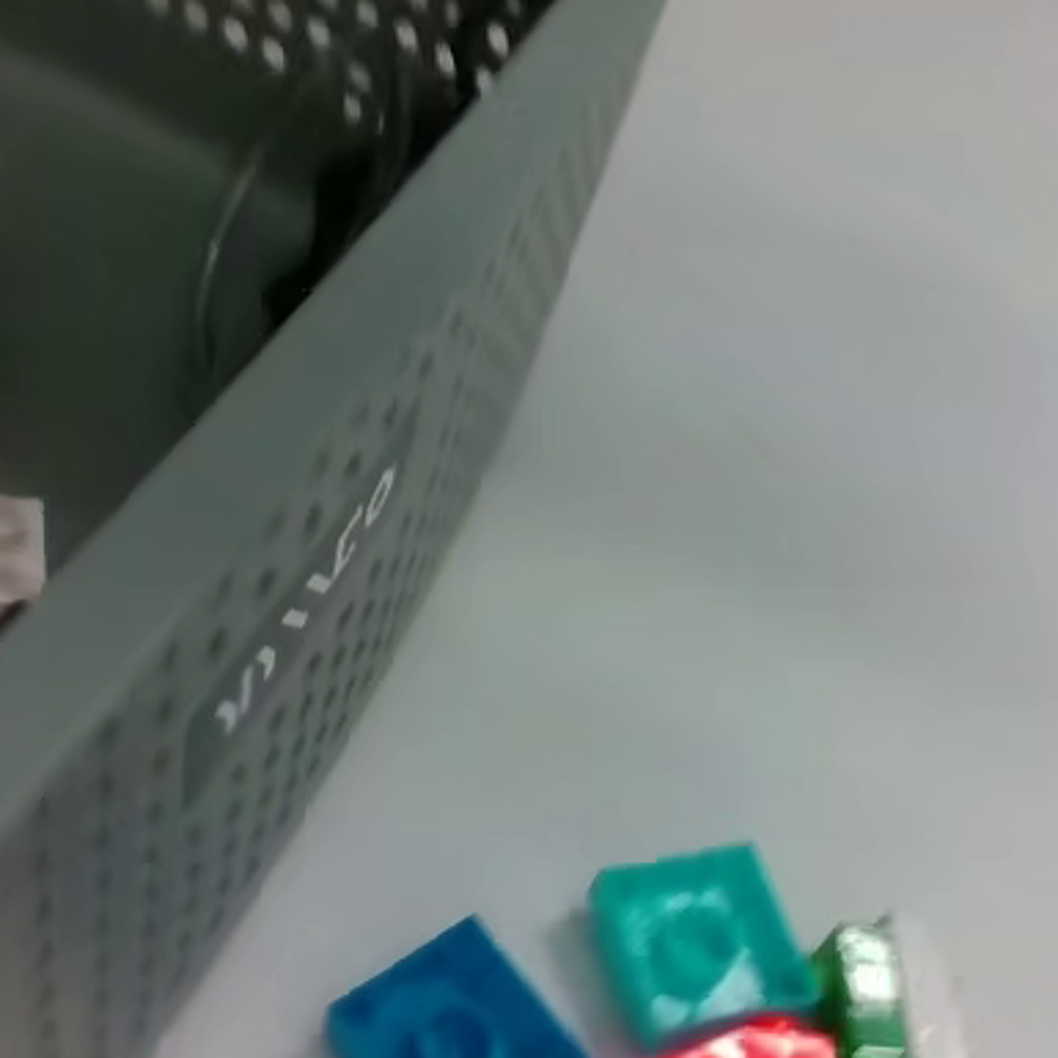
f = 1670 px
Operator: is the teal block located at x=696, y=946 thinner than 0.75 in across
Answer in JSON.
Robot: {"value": false}
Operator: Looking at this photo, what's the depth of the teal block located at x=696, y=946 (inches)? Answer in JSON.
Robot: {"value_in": 11.6}
